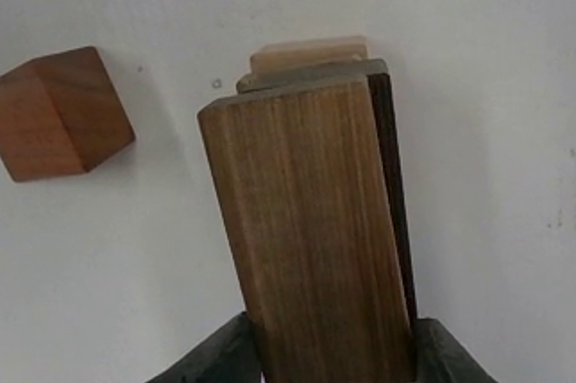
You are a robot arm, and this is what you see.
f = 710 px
Relative to the photo, should the dark brown block located at (313, 229) be pushed down or up so it arrives at the light tan block located at (308, 52)?
Answer: Up
Benchmarked against the light tan block located at (308, 52), is the dark brown block located at (313, 229) farther or closer from the viewer's standpoint?
Answer: Closer
